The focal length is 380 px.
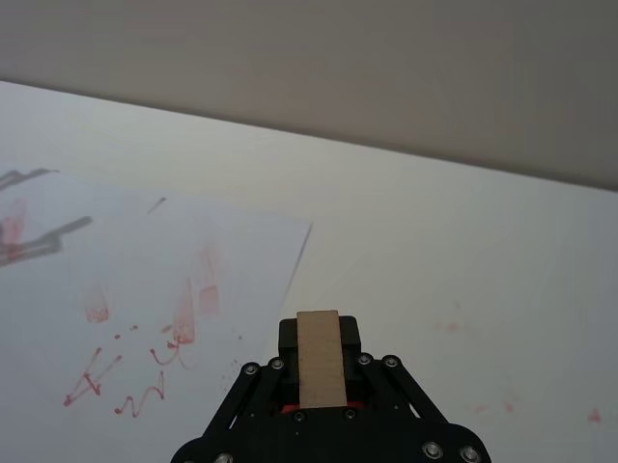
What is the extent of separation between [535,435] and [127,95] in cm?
46.5

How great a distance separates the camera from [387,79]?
12.89 inches

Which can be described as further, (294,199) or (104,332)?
(294,199)

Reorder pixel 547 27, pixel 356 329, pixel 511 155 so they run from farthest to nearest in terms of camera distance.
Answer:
1. pixel 511 155
2. pixel 547 27
3. pixel 356 329

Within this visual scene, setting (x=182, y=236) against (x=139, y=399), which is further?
(x=182, y=236)

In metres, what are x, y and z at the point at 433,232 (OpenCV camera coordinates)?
(0.095, 0.001, 0.296)

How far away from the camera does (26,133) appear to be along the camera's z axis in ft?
1.198

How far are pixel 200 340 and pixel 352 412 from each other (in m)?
0.144

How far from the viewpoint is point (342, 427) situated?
0.104m

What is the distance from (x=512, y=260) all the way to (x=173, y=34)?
13.91 inches

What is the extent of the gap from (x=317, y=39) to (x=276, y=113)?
0.086 meters

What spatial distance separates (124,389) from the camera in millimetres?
210

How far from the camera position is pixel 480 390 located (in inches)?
8.52

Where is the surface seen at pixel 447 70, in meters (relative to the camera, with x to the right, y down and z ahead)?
(0.112, -0.132, 0.308)

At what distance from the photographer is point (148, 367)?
219 millimetres

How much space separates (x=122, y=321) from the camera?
238 millimetres

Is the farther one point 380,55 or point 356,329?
point 380,55

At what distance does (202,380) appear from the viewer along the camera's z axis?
8.45 inches

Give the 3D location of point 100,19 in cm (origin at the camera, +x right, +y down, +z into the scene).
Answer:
(-20.2, -20.4, 36.1)

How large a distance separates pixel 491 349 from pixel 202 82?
1.137ft

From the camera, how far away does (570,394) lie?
216mm

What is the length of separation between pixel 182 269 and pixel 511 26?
0.295 metres

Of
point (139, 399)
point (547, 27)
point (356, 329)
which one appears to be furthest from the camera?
point (547, 27)
